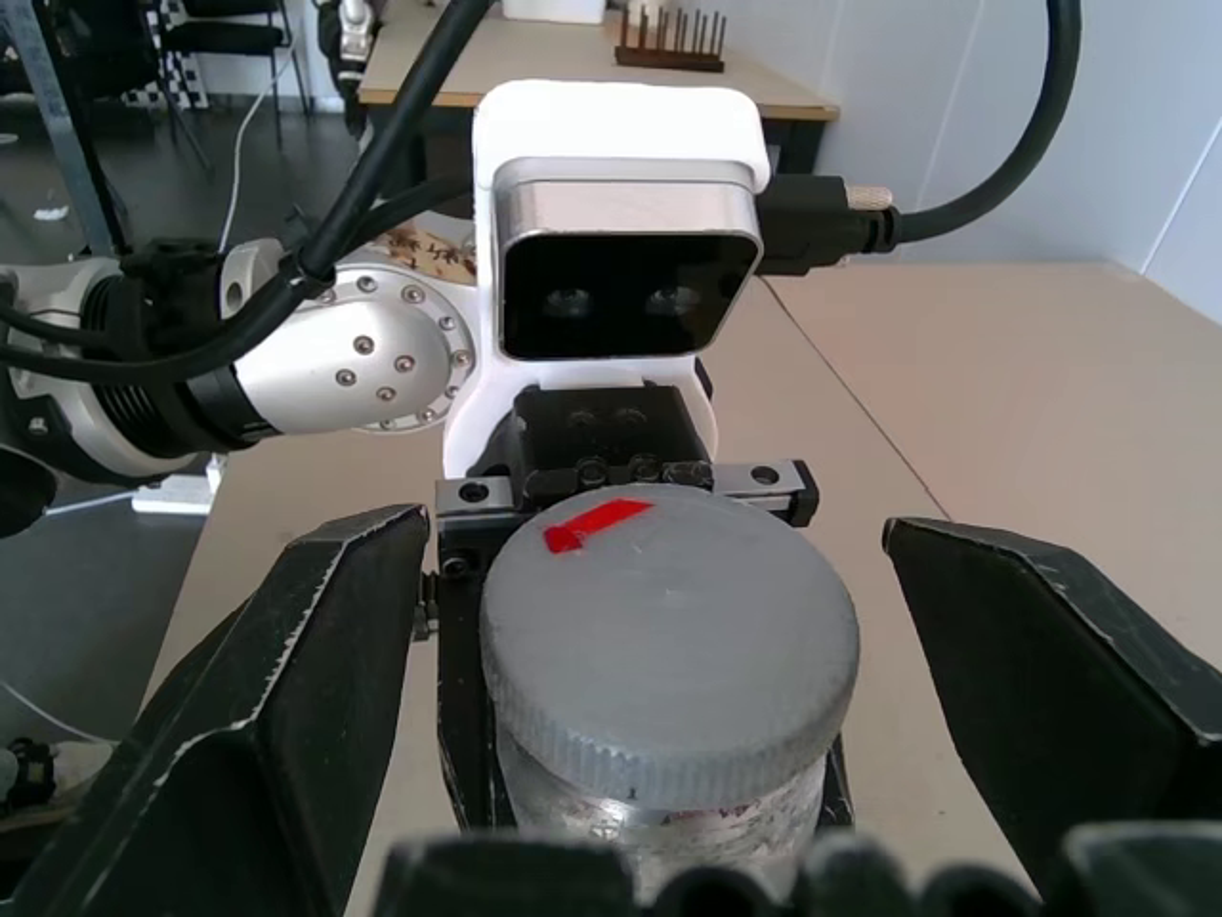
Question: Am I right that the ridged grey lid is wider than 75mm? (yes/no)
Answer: No.

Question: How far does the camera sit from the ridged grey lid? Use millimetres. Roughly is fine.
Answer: 85

